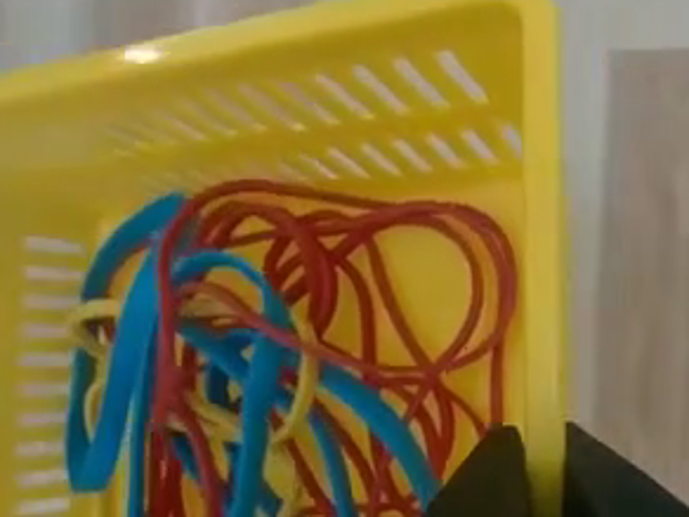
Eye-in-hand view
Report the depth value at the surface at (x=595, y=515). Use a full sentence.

Seen from the camera, the surface at (x=595, y=515) lies at a depth of 2.8 inches.

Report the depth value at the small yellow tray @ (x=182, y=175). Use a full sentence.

Seen from the camera, the small yellow tray @ (x=182, y=175) lies at a depth of 7.3 inches.

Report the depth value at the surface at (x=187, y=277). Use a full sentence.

Seen from the camera, the surface at (x=187, y=277) lies at a depth of 6.9 inches.

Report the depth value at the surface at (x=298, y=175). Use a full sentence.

Seen from the camera, the surface at (x=298, y=175) lies at a depth of 7.0 inches.

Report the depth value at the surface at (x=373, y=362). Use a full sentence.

Seen from the camera, the surface at (x=373, y=362) lies at a depth of 6.9 inches.

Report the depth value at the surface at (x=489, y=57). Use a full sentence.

Seen from the camera, the surface at (x=489, y=57) lies at a depth of 4.9 inches.

